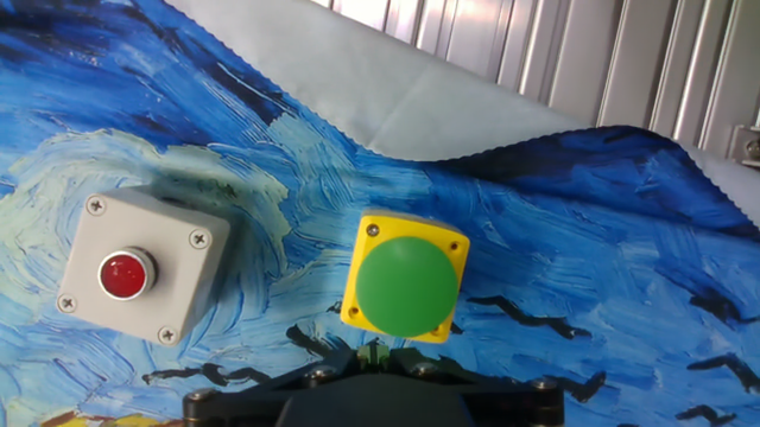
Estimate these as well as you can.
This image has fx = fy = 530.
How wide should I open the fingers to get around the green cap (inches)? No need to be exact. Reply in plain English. The real-world width of the green cap is close to 2 inches.
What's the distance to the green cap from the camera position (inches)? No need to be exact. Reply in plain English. The green cap lies at roughly 12 inches from the camera.
